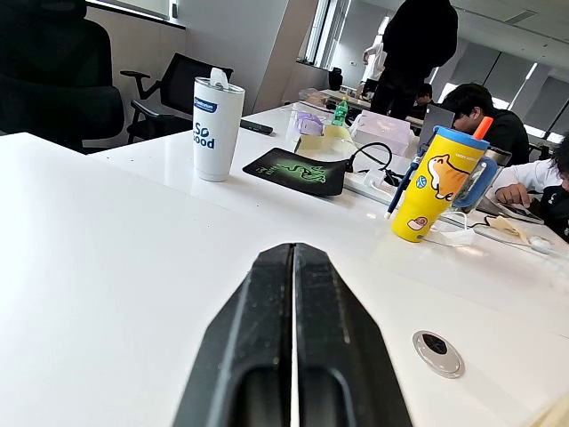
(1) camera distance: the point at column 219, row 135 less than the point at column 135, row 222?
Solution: No.
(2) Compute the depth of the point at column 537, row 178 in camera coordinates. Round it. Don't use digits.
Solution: One hundred two centimetres.
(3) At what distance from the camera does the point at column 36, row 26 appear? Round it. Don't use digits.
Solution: Ninety-nine centimetres.
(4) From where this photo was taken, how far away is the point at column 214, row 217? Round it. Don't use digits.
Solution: Forty-two centimetres.
